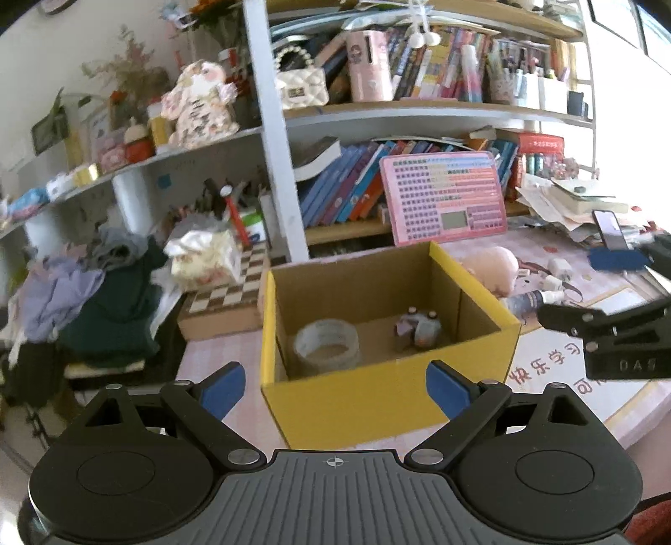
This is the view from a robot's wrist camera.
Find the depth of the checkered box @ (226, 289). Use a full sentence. In camera coordinates, the checkered box @ (226, 289) has a depth of 0.527 metres.
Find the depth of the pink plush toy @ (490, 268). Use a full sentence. In camera coordinates, the pink plush toy @ (490, 268) has a depth of 0.472 metres.
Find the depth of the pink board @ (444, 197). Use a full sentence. In camera coordinates, the pink board @ (444, 197) has a depth of 0.684 metres.
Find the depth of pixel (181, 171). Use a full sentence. In camera coordinates, pixel (181, 171) has a depth of 0.813 metres.
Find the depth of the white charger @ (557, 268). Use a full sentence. In camera coordinates, the white charger @ (557, 268) has a depth of 0.494 metres.
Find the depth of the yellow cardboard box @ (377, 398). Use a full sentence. In camera coordinates, the yellow cardboard box @ (377, 398) has a depth of 0.261 metres.
